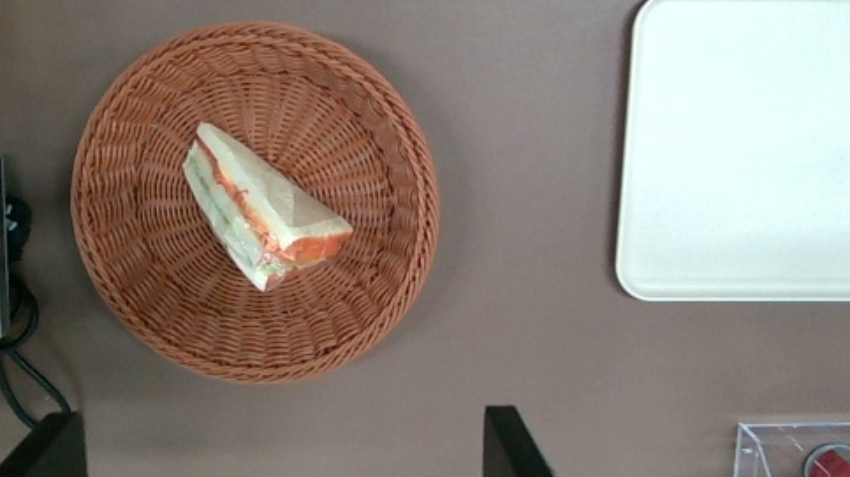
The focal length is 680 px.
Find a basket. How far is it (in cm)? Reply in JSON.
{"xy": [143, 270], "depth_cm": 58.5}
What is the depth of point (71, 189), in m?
0.595
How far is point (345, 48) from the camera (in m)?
0.517
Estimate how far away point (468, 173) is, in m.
0.591
